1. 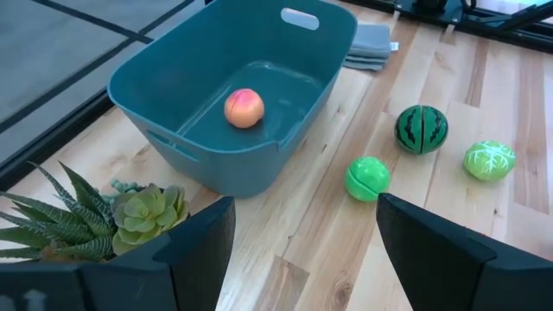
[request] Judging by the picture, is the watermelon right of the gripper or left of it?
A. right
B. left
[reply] A
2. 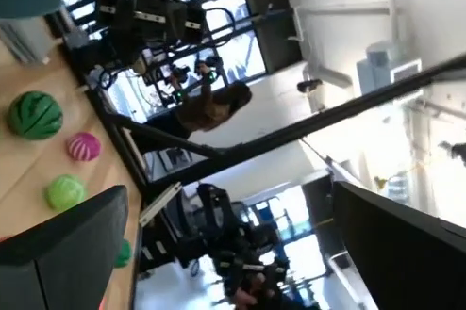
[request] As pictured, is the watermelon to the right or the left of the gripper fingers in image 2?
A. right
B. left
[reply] B
